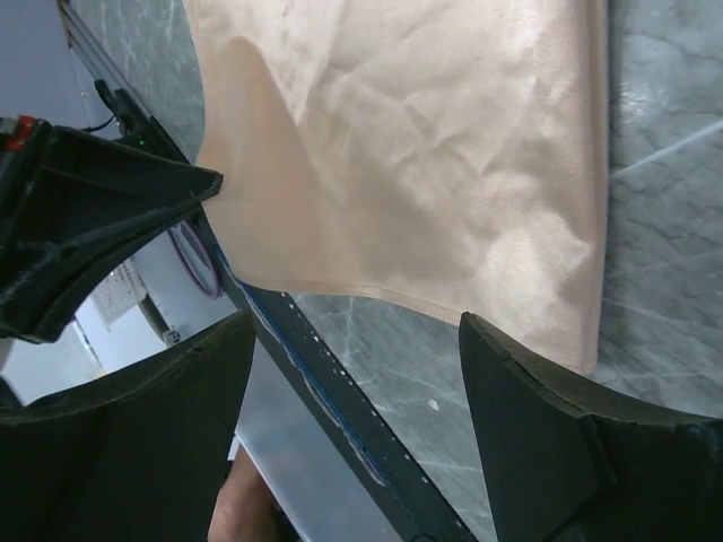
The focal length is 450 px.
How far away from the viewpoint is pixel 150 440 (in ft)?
0.272

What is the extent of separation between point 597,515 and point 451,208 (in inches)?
6.10

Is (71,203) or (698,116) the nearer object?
(698,116)

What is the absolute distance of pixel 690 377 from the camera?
15.5 centimetres

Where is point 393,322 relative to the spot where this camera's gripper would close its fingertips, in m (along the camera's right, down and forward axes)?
(0.020, 0.016, 0.136)

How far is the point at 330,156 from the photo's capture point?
0.863 ft

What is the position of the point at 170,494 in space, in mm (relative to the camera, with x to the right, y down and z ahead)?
(-41, 46, 91)

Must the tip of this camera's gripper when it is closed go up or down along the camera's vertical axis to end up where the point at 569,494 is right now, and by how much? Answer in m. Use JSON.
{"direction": "down", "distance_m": 0.016}

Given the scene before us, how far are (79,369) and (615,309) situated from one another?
9.477ft

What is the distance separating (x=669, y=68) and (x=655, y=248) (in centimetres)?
5.6

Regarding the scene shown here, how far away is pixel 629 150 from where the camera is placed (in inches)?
5.60

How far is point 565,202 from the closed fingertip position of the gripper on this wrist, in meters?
0.086

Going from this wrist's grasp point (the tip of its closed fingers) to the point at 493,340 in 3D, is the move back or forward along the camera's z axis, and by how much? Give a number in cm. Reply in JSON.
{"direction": "back", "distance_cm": 3.3}

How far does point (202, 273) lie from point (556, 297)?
47.9 centimetres

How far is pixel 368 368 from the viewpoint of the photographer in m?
0.336

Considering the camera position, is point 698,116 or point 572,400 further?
point 698,116

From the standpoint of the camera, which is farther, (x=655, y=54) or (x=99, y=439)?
(x=655, y=54)

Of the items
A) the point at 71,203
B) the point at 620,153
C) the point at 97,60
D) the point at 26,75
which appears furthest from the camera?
the point at 26,75

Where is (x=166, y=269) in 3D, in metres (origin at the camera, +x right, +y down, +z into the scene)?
(-0.338, 0.001, 0.734)

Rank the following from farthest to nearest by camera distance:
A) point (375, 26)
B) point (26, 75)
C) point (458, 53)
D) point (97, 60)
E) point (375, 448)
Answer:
point (26, 75), point (97, 60), point (375, 448), point (375, 26), point (458, 53)

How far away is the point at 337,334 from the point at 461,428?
0.406 feet

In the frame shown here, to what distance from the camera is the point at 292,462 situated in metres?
0.603

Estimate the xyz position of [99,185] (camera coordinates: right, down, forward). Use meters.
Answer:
(-0.136, -0.042, 0.221)

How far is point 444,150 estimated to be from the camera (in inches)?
7.70

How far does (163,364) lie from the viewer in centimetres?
9.8

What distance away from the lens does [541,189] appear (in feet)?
0.535

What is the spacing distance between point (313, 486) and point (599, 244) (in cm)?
52.7
